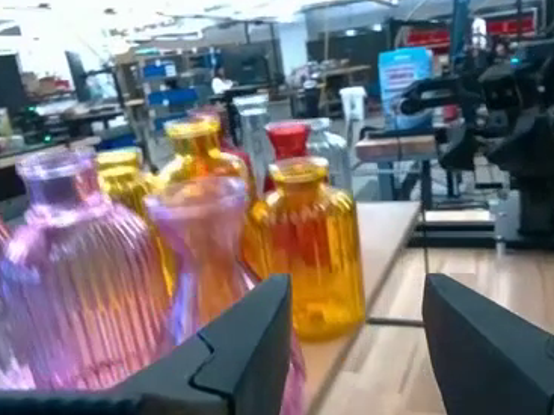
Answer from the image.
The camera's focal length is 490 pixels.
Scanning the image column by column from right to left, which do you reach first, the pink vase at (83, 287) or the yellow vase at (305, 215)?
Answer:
the yellow vase
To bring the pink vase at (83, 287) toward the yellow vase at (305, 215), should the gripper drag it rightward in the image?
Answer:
yes
